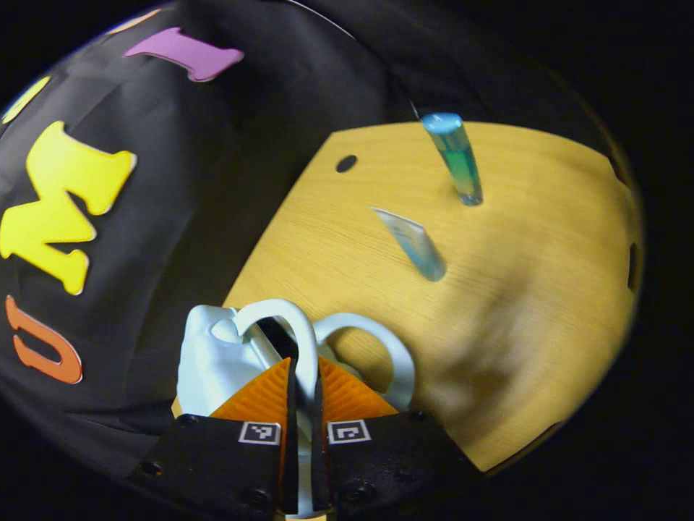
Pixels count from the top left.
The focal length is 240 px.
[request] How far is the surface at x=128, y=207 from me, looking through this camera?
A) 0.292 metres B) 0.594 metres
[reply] A) 0.292 metres
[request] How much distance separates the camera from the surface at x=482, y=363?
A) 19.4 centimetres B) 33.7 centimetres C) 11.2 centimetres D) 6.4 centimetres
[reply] A) 19.4 centimetres
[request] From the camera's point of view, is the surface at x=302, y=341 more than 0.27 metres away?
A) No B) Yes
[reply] A) No
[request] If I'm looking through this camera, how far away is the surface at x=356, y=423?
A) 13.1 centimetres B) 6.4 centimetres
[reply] B) 6.4 centimetres
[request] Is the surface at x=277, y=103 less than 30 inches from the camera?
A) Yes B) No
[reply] A) Yes
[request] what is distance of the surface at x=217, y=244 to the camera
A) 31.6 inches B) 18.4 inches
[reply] B) 18.4 inches
